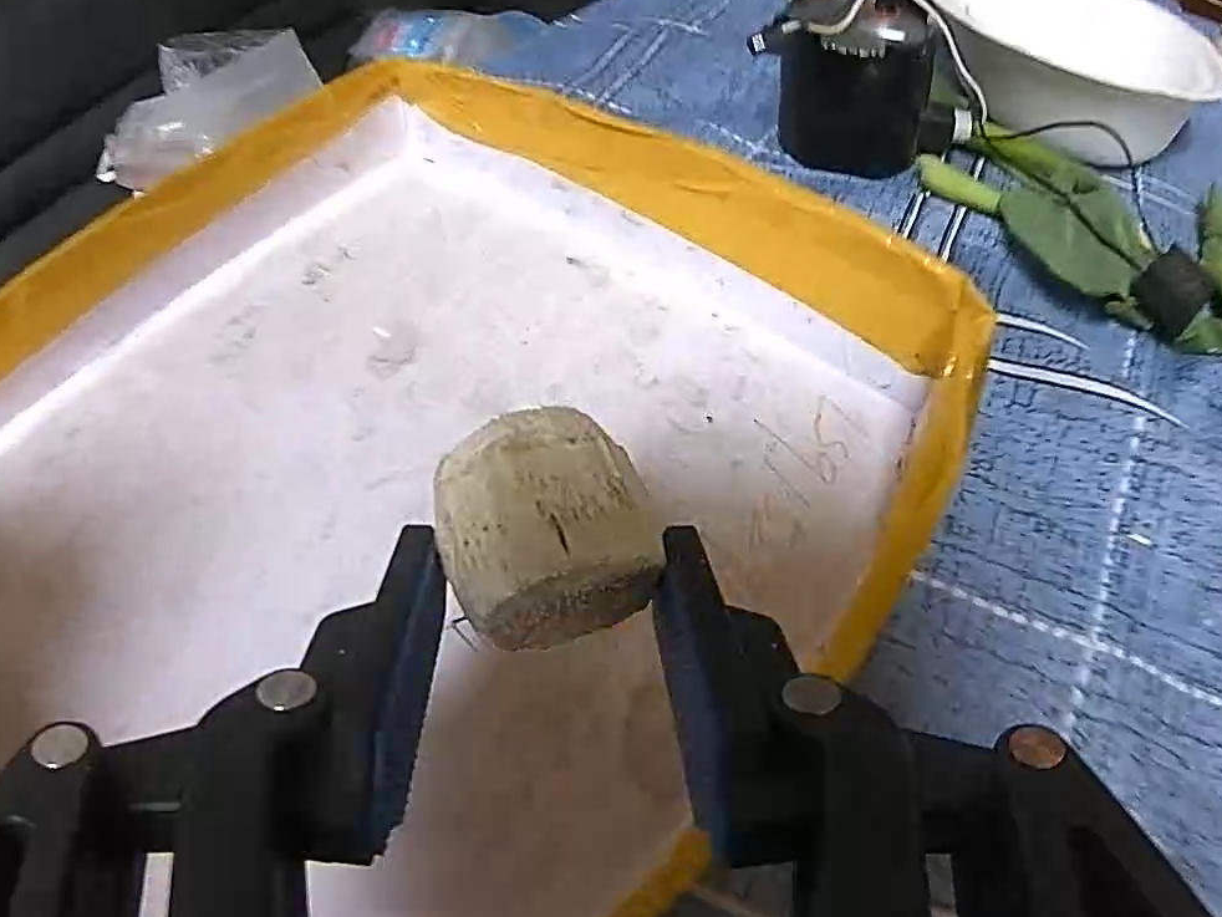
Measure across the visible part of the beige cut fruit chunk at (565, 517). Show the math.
True size ≈ 3.2 cm
Edge pixels: (443, 561), (646, 489)
Apparent size = √((646 - 443)² + (561 - 489)²) = 215 px
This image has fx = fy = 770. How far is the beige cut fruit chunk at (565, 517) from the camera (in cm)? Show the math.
Depth = focal length × true size / apparent size = 770 × 3.2 / 215 = 11.5 cm
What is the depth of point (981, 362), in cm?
14.8
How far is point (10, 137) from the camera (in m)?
0.686
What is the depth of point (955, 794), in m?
0.062
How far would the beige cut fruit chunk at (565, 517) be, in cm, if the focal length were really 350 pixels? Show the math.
Depth = focal length × true size / apparent size = 350 × 3.2 / 215 = 5.2 cm
